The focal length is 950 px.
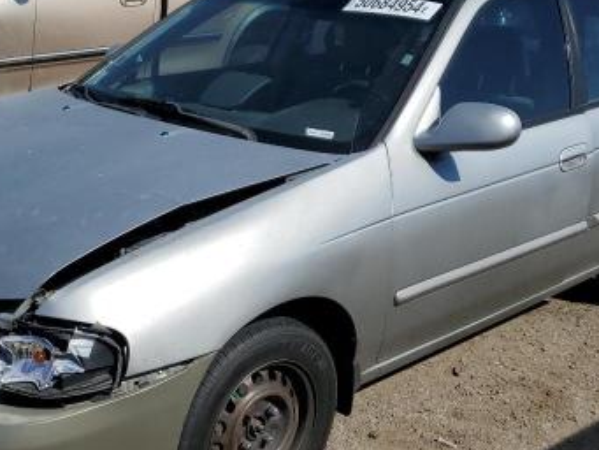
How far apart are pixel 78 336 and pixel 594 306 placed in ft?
11.2

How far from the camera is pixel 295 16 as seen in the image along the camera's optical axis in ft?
12.4

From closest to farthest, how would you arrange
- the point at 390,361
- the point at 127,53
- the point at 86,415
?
the point at 86,415
the point at 390,361
the point at 127,53

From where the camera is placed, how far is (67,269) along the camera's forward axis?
2.43 m

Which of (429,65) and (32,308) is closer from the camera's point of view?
(32,308)

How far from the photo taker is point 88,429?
7.56ft

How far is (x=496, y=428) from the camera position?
3.76m

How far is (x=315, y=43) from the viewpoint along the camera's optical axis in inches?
142

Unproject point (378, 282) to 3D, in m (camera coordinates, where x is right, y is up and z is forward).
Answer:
(0.25, -0.19, 3.11)

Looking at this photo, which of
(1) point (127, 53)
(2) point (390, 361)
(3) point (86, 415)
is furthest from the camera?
(1) point (127, 53)

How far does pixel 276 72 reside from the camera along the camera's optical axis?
3.57 meters

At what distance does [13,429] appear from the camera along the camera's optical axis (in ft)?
7.33

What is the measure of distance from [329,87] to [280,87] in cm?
19

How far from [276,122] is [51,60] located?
3.43 m

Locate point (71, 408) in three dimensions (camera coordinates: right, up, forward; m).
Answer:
(-0.56, -0.45, 2.29)

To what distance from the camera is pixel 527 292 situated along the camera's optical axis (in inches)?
155

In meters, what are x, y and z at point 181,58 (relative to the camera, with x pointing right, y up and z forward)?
(-0.48, 0.68, 3.89)

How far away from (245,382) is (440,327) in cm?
101

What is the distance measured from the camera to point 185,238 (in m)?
2.57

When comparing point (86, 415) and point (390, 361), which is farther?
point (390, 361)

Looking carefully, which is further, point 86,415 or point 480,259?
point 480,259

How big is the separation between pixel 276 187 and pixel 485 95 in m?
1.12

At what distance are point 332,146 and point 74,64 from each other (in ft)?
12.2
